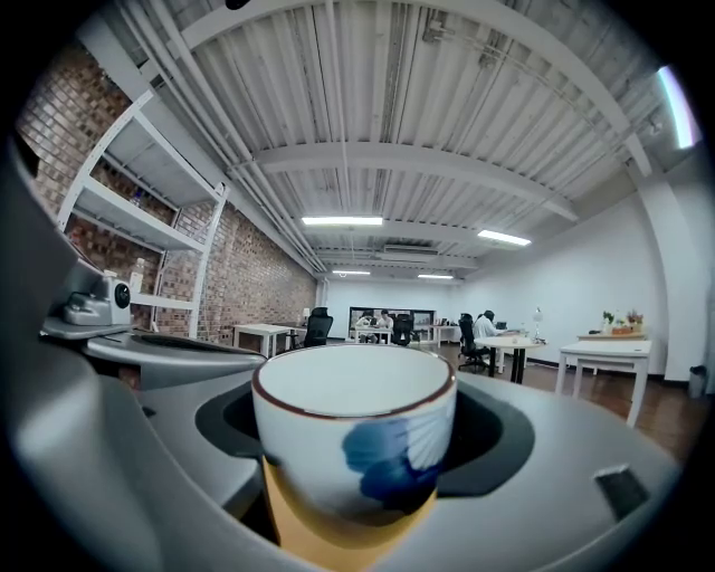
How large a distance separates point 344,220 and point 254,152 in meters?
1.432

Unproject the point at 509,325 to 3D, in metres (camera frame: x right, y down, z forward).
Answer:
(3.298, 0.882, 2.821)

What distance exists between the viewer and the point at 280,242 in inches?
122.89

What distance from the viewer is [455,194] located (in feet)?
7.032

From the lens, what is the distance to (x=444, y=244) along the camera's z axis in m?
3.693

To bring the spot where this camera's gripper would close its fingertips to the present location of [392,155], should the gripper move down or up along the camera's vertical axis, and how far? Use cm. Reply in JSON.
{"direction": "up", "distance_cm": 138.2}

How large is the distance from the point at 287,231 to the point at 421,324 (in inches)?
154.30

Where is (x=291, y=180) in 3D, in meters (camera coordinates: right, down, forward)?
(-0.928, -1.483, 2.082)

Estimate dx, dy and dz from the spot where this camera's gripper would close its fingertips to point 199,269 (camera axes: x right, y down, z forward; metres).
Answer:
(-1.061, -0.154, 0.792)

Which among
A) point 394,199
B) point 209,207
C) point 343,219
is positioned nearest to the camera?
point 209,207

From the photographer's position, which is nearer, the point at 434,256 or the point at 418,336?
the point at 434,256

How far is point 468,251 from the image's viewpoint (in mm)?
3921

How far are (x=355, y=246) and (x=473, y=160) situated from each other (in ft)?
10.329

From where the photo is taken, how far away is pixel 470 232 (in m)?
2.942

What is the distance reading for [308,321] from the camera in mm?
2607

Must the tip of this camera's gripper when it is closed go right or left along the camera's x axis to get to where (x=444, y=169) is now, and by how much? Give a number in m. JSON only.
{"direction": "right", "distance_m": 0.955}

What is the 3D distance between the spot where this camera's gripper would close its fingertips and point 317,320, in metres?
2.552

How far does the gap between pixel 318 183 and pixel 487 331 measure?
3463mm

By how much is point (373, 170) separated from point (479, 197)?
5.508 ft

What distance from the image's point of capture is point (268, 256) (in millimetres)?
2773

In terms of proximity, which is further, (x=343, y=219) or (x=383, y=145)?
(x=343, y=219)

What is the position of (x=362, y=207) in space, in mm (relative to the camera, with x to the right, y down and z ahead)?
(104, -1311, 2697)

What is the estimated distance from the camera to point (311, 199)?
99.48 inches

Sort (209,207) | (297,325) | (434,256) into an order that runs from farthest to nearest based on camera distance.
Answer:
1. (434,256)
2. (297,325)
3. (209,207)

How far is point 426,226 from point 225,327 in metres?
3.624

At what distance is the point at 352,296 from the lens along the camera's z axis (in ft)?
15.018

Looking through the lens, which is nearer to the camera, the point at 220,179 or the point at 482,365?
the point at 220,179
